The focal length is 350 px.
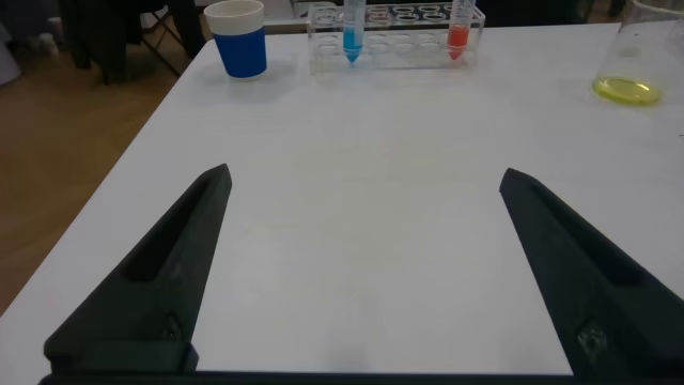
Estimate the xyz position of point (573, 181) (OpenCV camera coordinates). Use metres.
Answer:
(0.225, -0.009, 0.324)

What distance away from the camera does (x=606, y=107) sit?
414mm

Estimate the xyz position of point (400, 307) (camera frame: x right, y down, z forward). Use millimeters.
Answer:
(45, 81, 239)

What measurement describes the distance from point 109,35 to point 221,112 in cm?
199.6

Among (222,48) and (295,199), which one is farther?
(222,48)

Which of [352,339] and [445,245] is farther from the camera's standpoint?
[445,245]

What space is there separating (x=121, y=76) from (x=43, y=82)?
0.57 metres

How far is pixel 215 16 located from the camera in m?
0.42

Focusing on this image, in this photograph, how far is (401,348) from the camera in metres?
0.22

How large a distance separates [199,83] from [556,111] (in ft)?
1.55

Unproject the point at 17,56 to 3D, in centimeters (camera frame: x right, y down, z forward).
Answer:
(-233.1, -98.8, 250.3)

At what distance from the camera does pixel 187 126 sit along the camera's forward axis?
414 millimetres

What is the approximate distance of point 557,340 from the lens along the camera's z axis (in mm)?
219

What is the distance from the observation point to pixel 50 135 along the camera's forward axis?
5.715 feet

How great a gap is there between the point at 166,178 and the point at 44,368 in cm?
18.2

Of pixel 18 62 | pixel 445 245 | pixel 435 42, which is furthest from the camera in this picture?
pixel 18 62

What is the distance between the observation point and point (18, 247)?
3.967ft

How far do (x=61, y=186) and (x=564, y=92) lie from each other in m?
1.77

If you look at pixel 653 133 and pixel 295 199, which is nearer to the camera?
pixel 295 199

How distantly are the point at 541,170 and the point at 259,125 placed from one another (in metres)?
0.31

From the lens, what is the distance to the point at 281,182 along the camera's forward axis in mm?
337

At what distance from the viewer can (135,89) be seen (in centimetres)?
206.6

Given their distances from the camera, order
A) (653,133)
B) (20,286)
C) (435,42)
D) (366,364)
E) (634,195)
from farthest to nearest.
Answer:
(20,286) > (435,42) > (653,133) > (634,195) > (366,364)
